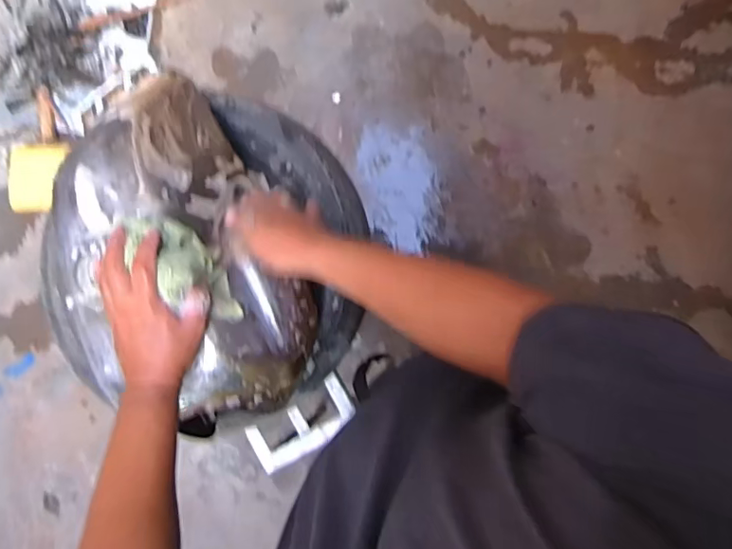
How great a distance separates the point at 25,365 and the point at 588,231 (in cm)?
180.9

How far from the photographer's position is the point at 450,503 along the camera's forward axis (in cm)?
28.3

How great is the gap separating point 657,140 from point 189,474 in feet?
5.42

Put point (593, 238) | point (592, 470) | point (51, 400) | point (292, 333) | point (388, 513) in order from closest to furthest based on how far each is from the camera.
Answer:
1. point (592, 470)
2. point (388, 513)
3. point (292, 333)
4. point (593, 238)
5. point (51, 400)

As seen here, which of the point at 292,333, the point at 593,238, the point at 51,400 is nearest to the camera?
the point at 292,333

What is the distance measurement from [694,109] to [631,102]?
16.0 cm

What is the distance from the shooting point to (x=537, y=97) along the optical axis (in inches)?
61.51

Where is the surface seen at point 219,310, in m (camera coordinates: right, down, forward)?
(-0.162, 0.040, 0.571)

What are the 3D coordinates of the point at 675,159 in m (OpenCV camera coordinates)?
(0.833, -0.311, 1.516)

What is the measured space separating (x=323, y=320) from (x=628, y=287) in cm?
104.5

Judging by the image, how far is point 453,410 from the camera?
0.41 meters

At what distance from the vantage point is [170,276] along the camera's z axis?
1.674 feet

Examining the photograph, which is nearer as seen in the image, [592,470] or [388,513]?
[592,470]

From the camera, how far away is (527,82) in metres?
1.56

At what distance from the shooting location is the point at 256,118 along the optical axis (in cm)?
79.7

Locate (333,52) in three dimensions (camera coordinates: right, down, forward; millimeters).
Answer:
(-102, -668, 1596)

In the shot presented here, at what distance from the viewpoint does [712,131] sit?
1.51 m

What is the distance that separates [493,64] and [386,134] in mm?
360

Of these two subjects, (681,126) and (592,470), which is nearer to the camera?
(592,470)

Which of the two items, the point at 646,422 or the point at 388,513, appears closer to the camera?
the point at 646,422

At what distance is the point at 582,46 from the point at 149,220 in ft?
4.64

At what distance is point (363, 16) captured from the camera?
159.2 centimetres

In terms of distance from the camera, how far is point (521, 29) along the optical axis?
1.55 meters
